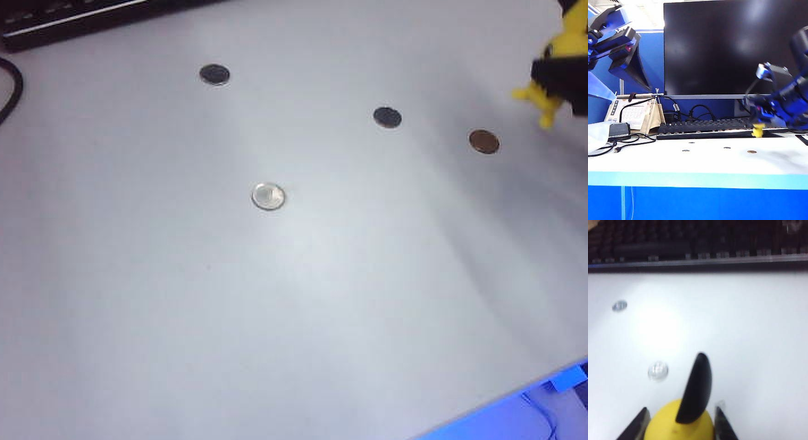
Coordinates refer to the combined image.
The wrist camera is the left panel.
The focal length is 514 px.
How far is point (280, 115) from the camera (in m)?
0.32
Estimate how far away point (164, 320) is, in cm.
24.3
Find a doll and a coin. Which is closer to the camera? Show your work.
Doll: at (570, 44), depth ≈ 27.5 cm
Coin: at (482, 141), depth ≈ 33.8 cm
Comparison: 27.5 < 33.8
Closer: doll
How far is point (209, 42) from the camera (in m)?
0.35
